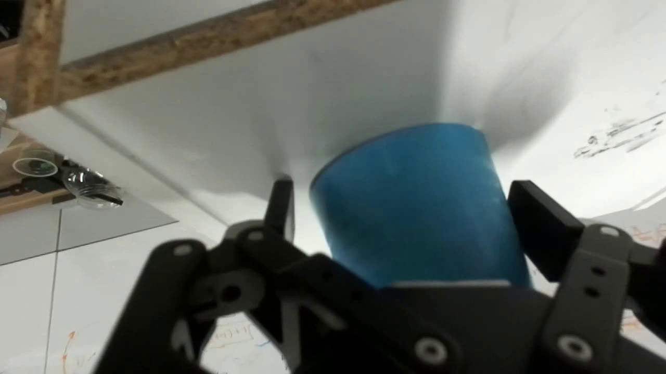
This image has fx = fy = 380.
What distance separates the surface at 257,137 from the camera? 12.7 cm, roughly.
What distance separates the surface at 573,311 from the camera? 7.9 cm, roughly.
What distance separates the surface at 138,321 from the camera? 8.1 cm, roughly.
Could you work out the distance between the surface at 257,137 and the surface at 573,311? roughly 9.9 cm
